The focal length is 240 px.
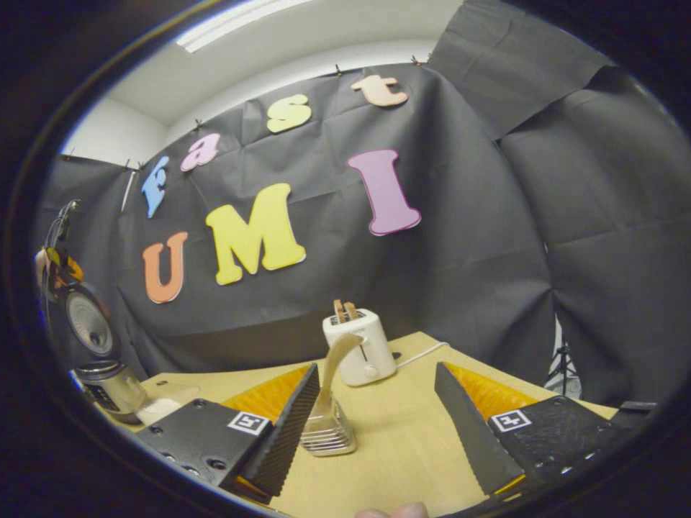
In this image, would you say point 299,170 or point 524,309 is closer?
point 524,309

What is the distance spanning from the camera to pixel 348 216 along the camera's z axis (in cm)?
70.2

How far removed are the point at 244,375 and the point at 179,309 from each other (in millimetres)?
401

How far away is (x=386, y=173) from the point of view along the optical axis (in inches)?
27.67

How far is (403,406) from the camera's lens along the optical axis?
316 millimetres

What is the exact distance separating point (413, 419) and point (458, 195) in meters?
0.694

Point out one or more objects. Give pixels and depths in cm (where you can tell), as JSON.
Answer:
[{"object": "pale rice container", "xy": [163, 406]}, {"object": "cooker", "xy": [106, 388]}, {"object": "white toaster", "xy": [358, 345]}, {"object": "small chopstick holder", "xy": [327, 430], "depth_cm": 21.5}, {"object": "wooden table", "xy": [390, 460]}]

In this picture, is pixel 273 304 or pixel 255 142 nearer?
pixel 273 304

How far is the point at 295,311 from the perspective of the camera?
70.2cm

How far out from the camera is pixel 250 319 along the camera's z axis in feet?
2.330

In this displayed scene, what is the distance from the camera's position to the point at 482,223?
2.080ft

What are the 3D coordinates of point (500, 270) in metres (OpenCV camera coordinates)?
(0.467, 0.030, 0.608)

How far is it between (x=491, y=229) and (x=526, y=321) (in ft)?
1.145

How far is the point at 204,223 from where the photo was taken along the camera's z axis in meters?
0.801

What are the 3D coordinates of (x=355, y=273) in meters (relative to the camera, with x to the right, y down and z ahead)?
(0.031, 0.048, 0.695)

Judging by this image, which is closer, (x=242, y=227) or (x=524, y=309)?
(x=524, y=309)

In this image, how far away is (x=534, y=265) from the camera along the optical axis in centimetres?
55.2

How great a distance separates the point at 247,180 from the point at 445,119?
771mm
